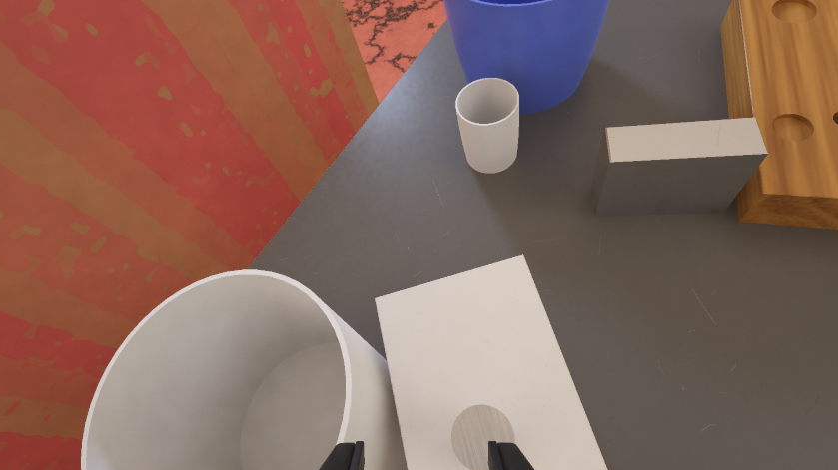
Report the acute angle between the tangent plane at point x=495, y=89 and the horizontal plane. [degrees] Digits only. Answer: 90
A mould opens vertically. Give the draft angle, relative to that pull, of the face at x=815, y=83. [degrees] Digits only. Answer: 90
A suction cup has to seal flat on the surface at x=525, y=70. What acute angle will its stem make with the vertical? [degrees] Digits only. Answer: 84
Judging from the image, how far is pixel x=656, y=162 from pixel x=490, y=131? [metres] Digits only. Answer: 0.098
